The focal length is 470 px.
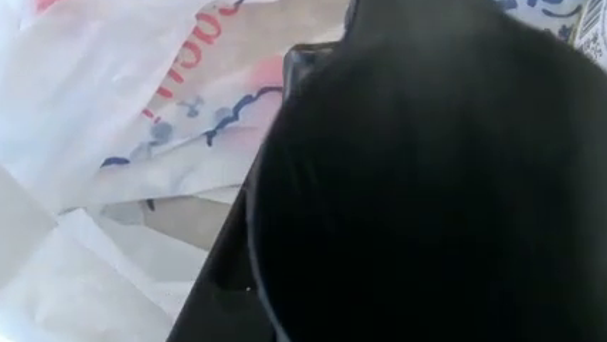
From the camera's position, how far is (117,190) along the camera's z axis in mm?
175

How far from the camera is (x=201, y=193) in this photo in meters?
0.17

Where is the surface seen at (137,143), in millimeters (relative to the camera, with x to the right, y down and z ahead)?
(-61, -10, 177)

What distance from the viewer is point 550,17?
16.9 centimetres

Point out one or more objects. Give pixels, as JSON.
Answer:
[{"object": "black scanner", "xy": [470, 201]}, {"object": "bag", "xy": [57, 128]}]

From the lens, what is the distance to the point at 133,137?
17.6cm

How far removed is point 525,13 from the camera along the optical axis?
16.9 centimetres

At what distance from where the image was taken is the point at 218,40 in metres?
0.18

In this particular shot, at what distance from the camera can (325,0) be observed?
0.593 ft

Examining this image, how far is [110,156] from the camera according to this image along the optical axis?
0.575ft

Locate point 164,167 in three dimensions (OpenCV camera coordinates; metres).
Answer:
(-0.051, -0.001, 0.176)
